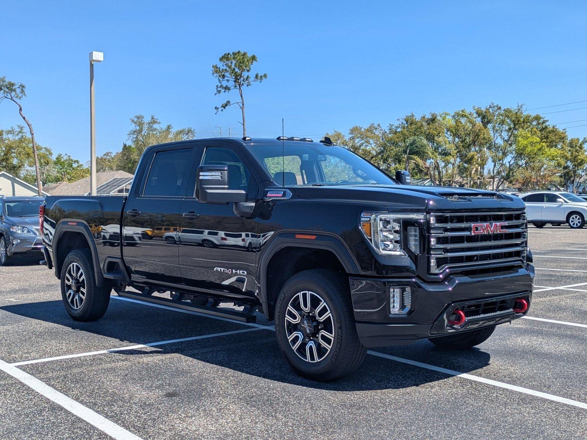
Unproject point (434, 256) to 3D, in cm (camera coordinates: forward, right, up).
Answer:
(490, 105, -27)

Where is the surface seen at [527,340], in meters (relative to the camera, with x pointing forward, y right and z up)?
(6.88, 2.43, -1.25)

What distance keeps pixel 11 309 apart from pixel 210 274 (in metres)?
4.02

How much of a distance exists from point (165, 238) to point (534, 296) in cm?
584

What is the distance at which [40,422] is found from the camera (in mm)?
4398

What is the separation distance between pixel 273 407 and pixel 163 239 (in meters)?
2.61

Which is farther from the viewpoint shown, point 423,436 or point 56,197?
point 56,197

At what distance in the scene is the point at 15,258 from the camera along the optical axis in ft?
56.5

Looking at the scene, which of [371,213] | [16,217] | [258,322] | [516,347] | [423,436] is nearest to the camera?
[423,436]

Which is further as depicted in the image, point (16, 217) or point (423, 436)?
point (16, 217)

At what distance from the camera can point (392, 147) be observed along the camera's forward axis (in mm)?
63125

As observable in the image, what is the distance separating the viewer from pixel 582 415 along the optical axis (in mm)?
4512

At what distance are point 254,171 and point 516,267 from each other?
244 cm

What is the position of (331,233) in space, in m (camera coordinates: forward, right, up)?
(5.12, 0.30, -0.10)

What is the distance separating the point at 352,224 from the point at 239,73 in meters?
45.2

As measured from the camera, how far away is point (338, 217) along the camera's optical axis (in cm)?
512

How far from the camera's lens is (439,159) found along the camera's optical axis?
5709 centimetres

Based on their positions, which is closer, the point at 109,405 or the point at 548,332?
the point at 109,405

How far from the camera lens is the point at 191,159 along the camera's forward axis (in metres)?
6.81

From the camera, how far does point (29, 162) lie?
78.9 meters

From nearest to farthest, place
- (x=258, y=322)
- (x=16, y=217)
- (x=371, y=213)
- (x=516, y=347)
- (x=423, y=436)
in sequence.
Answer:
(x=423, y=436), (x=371, y=213), (x=516, y=347), (x=258, y=322), (x=16, y=217)

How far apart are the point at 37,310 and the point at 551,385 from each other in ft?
21.4

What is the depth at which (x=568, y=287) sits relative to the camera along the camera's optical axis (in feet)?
35.2
